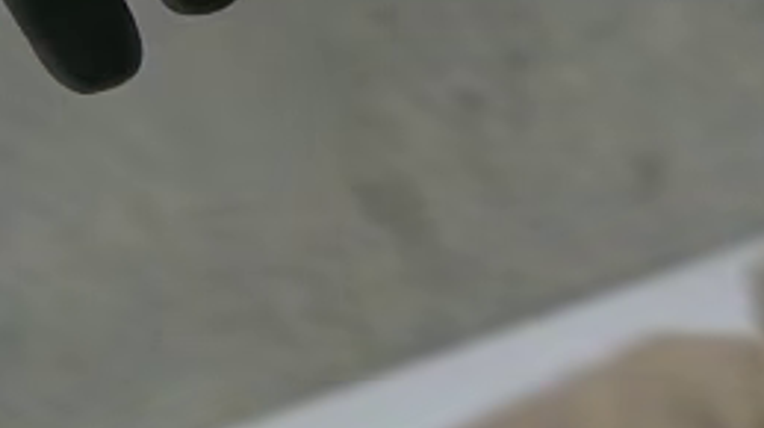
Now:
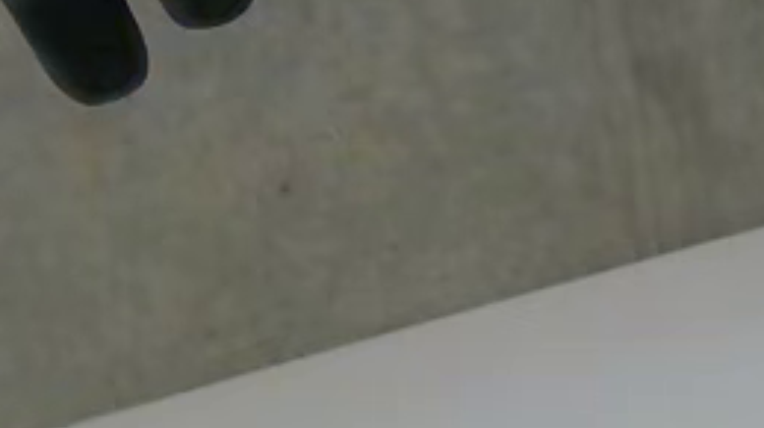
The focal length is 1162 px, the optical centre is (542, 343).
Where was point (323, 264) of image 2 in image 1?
[48, 406]
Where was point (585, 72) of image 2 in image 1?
[307, 200]
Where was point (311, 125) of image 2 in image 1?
[25, 270]
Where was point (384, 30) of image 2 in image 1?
[97, 173]
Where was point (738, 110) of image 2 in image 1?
[461, 227]
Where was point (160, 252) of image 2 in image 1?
out of view
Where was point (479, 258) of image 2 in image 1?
[212, 387]
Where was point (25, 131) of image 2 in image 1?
out of view
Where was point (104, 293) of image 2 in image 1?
out of view
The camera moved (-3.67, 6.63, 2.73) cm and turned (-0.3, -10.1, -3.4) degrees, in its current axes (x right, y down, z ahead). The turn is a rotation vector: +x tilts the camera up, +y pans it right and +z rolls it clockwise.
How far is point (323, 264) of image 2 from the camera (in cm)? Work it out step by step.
Same point in image 1: (48, 406)
Lens distortion: small
Corrected for the turn = (48, 406) rotated by (0.3, 10.1, 3.4) degrees = (273, 375)
Shift in y = 375 - 264 = 111 px
Pixels from centre = 375 - 343 = 32 px
Depth = (focal length · move down - pixels from centre · move ahead) / shift = (1162 · 6.63 - 32 · 2.73) / 111 = (7704.06 - 87.36) / 111 = 7616.7 / 111 = 68.6 cm
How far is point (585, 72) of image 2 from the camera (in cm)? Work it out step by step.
Same point in image 1: (307, 200)
Lens distortion: small
Corrected for the turn = (307, 200) rotated by (0.3, 10.1, 3.4) degrees = (524, 189)
Shift in y = 189 - 72 = 117 px
Pixels from centre = 189 - 343 = -154 px
Depth = (focal length · move down - pixels from centre · move ahead) / shift = (1162 · 6.63 - (-154) · 2.73) / 117 = (7704.06 - (-420.42)) / 117 = 8124.48 / 117 = 69.4 cm
